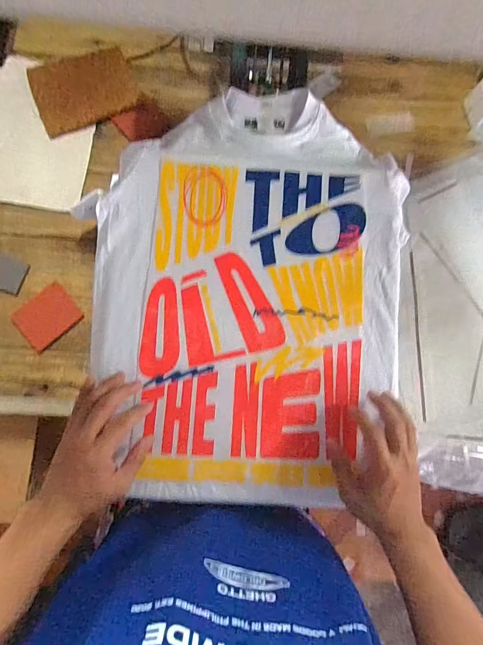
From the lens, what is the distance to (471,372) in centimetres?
62.1

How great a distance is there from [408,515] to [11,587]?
0.399 metres

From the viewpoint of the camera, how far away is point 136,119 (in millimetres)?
639

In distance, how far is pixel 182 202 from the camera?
48.9cm

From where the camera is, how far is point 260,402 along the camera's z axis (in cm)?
46.4

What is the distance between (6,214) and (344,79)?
2.162ft

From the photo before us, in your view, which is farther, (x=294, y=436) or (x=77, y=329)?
(x=77, y=329)

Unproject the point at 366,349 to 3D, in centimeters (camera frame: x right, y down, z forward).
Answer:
(16.6, 3.6, 48.1)

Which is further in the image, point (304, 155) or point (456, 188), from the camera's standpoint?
point (456, 188)

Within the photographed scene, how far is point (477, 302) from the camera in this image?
63.8 centimetres

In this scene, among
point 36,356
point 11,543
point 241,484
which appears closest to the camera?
point 11,543

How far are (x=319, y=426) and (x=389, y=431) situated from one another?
0.086m

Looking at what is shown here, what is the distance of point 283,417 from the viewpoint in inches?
18.24

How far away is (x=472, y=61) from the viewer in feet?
2.260

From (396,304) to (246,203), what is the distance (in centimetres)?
24.9

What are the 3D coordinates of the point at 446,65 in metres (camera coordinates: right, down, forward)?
(0.400, -0.500, 0.704)

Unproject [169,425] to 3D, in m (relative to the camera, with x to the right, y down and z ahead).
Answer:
(-0.091, 0.129, 0.454)

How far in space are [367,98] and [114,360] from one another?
66.9 cm

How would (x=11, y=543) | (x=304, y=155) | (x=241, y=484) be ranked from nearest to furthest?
(x=11, y=543) < (x=241, y=484) < (x=304, y=155)

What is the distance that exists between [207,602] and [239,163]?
0.494m

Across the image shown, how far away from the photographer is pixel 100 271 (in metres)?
0.477

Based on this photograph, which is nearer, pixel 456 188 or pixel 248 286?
pixel 248 286

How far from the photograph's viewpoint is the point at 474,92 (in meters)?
0.679
